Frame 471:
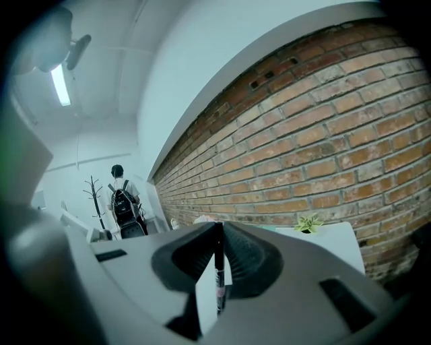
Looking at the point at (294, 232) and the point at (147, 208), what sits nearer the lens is the point at (294, 232).
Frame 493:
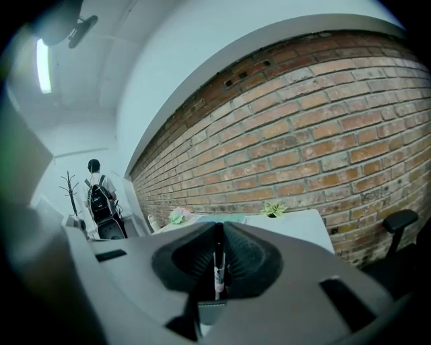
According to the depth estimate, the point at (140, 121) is 25 in from the camera.
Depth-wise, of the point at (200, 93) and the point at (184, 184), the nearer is the point at (200, 93).
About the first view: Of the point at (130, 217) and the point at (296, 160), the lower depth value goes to the point at (296, 160).
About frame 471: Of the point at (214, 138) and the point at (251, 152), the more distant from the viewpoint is the point at (214, 138).
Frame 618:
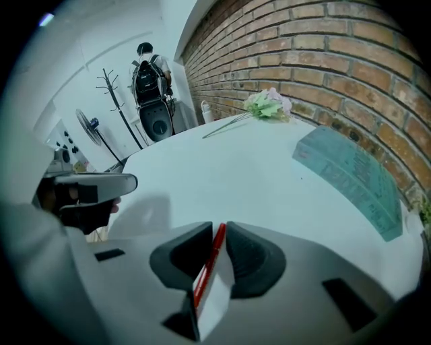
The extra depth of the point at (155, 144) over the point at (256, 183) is 6 in.
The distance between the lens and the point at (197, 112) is 62 in.
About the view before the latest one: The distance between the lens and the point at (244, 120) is 16 in.
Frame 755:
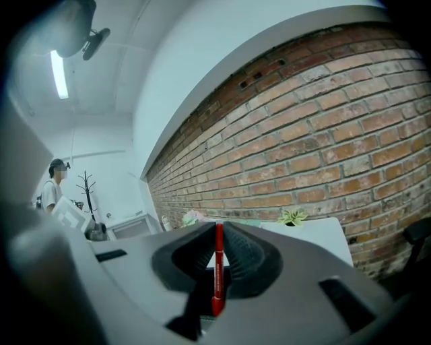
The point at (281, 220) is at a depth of 11 in.
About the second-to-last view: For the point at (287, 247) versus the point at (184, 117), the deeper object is the point at (184, 117).
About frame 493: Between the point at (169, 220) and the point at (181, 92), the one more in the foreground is the point at (181, 92).
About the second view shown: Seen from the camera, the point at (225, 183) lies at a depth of 20 in.
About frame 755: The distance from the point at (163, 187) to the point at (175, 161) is 22 in.
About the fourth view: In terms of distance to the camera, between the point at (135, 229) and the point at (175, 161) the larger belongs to the point at (135, 229).
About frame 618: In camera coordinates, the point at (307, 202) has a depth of 4 in.
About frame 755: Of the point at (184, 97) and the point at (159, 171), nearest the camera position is the point at (184, 97).
